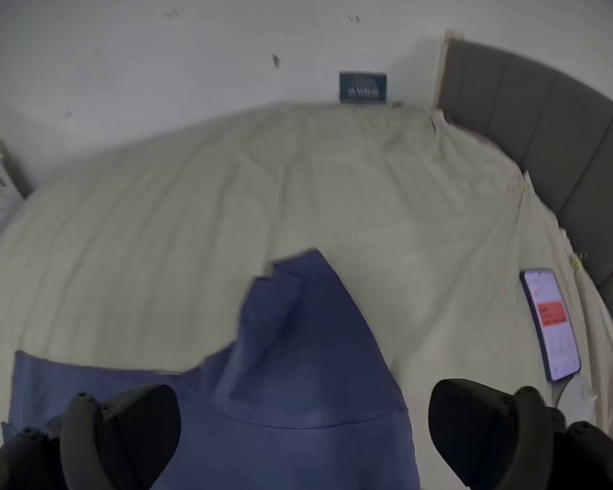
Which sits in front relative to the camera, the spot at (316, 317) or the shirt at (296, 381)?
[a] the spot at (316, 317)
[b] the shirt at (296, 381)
b

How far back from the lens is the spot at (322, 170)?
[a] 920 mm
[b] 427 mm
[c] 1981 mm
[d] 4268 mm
b

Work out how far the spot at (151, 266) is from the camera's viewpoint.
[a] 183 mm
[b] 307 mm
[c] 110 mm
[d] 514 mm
b

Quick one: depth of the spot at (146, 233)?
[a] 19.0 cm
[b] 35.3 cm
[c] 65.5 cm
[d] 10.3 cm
b

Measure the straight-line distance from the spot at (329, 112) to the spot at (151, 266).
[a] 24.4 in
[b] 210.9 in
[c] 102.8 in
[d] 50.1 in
a

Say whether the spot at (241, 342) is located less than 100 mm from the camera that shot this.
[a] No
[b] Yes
a

